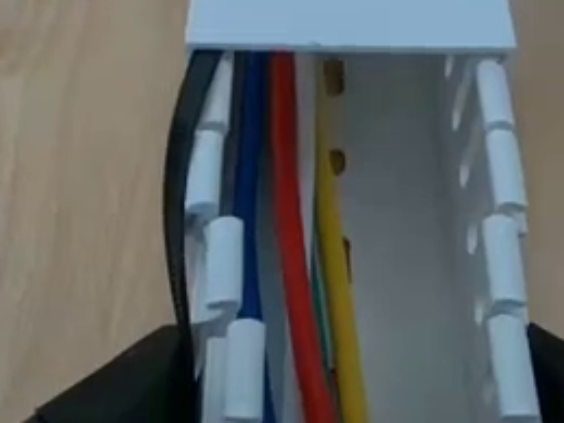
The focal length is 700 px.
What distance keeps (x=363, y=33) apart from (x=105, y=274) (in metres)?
0.072

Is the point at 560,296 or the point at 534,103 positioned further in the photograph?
the point at 534,103

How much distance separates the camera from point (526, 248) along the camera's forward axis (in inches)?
5.68

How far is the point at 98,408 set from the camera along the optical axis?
0.246ft

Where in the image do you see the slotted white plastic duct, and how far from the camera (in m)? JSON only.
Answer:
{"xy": [352, 118], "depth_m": 0.163}

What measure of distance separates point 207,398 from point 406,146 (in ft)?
0.291

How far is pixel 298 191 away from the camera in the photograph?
0.117m

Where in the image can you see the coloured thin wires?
(298,335)

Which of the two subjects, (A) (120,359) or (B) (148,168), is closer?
(A) (120,359)

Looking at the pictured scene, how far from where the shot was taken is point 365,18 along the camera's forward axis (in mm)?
109

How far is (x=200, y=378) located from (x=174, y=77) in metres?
0.098

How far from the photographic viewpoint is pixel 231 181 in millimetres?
109

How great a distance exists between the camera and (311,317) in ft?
0.366

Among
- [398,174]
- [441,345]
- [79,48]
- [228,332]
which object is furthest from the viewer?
[79,48]

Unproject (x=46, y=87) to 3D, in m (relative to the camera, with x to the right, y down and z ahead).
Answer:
(-0.057, -0.030, 0.171)

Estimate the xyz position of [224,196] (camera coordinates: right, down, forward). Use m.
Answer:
(-0.009, -0.002, 0.106)

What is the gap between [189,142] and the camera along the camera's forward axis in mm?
102

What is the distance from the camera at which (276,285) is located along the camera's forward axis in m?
0.118

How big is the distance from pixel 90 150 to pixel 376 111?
66mm
